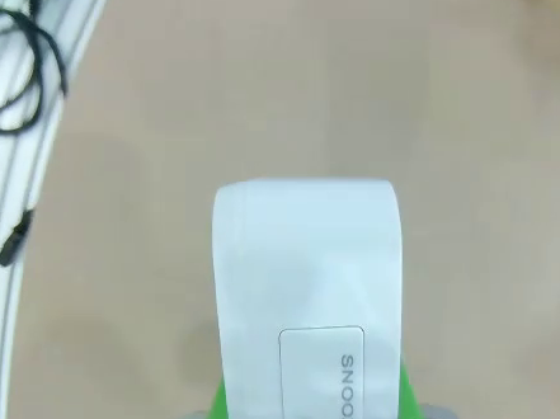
(1) Less than 70 centimeters between the lens and pixel (x=23, y=62)? Write 1 for yes and 0 for no.
Solution: 1
(2) what's the real distance pixel (x=414, y=5) to pixel (x=23, y=62)
Use cm. No need to be exact.
Solution: 38
(3) Identify the one closer to the camera: pixel (x=48, y=33) or pixel (x=89, y=208).
Solution: pixel (x=89, y=208)
(4) Tell me the distance from the viewpoint to pixel (x=414, y=5). Use cm. No need to be exact.
Solution: 30
(5) Pixel (x=453, y=136) or pixel (x=20, y=224): which one is nearer the camera?
Solution: pixel (x=453, y=136)
(6) Compute the depth of pixel (x=404, y=404) in camera coordinates. Use cm. No need to be exact.
Solution: 11
(7) Next, the distance between pixel (x=404, y=404) and pixel (x=48, y=33). Use cm. No need to be exact.
Solution: 46
